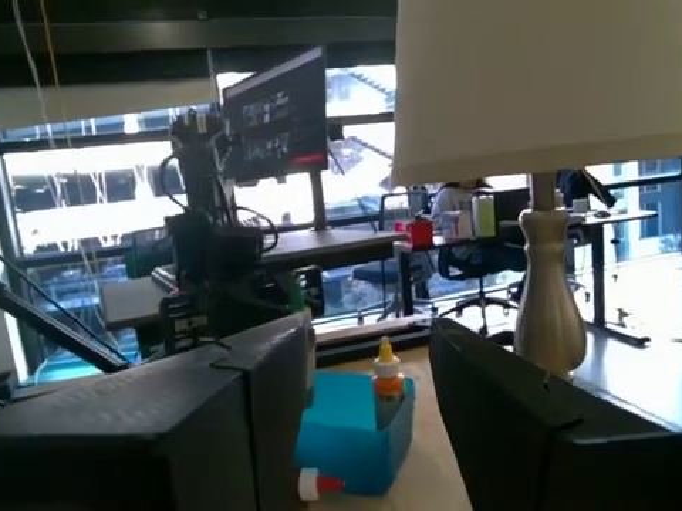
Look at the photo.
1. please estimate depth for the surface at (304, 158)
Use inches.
I'd estimate 47.8 inches.
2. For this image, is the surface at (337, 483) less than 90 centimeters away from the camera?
yes
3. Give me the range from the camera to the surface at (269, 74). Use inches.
Looks like 52.7 inches.
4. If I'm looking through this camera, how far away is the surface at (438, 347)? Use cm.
It's about 9.9 centimeters away.
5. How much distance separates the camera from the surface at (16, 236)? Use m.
3.281 meters, roughly.
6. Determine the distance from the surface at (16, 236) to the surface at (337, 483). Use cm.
372.0 centimeters or so.
